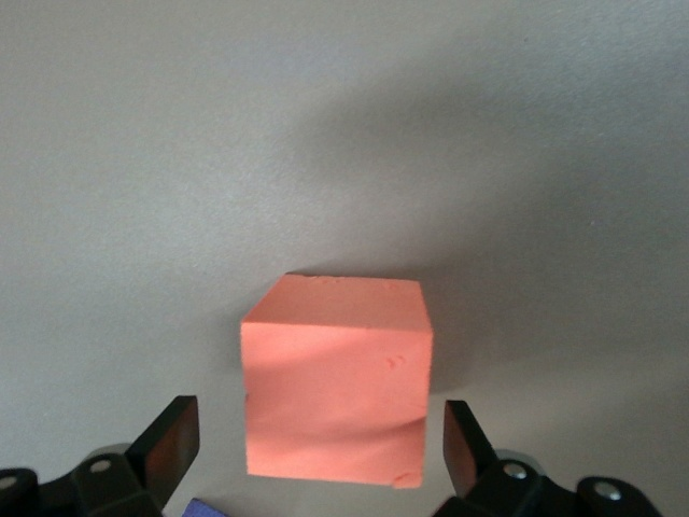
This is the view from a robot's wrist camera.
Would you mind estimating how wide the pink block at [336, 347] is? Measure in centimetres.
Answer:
6.0 centimetres
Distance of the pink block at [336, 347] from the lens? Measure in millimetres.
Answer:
134 millimetres
